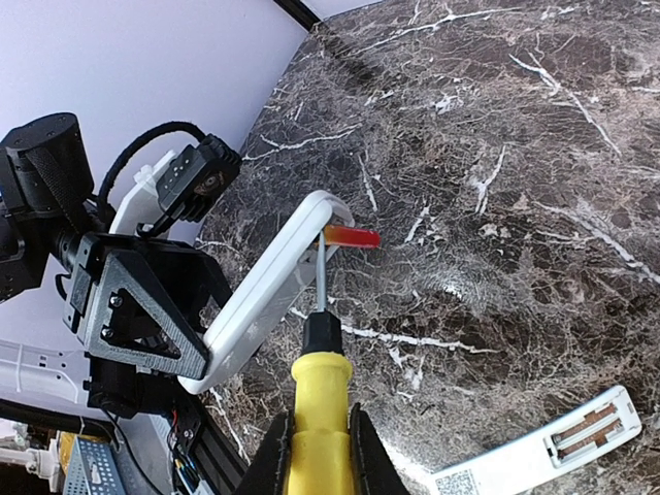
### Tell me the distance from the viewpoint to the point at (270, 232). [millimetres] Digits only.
469

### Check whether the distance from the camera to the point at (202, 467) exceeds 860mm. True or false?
False

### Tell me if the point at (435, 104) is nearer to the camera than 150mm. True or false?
False

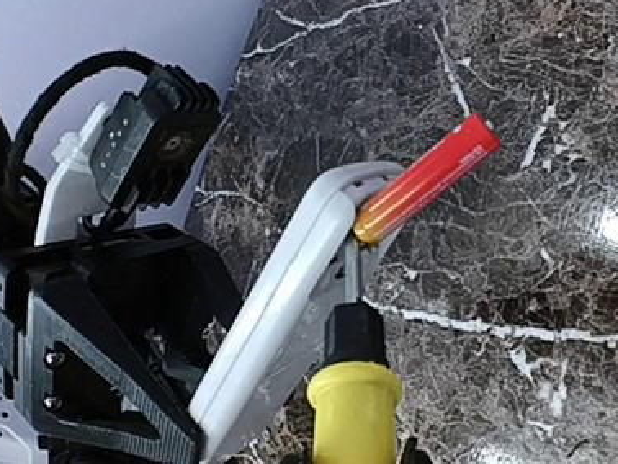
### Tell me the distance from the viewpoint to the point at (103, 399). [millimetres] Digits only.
210

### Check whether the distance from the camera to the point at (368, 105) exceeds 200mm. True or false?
True

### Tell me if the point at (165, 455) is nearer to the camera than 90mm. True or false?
False

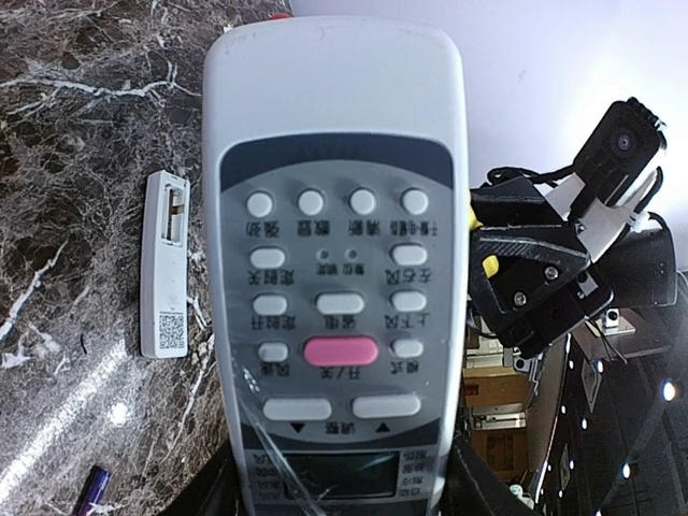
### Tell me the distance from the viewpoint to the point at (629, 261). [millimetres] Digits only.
194

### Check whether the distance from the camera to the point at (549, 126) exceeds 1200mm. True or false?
False

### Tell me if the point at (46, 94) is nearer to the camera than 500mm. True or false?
True

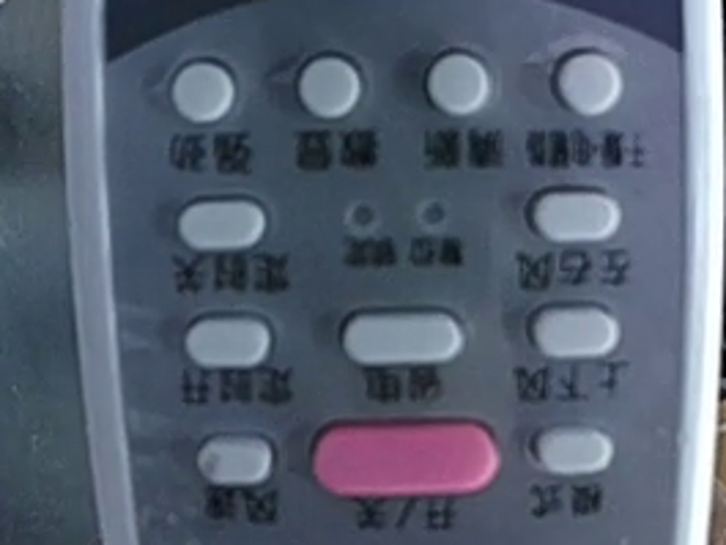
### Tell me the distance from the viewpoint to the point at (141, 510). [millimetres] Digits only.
76

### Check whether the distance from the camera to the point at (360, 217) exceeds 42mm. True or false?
True

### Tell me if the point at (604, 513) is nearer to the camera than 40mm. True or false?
False

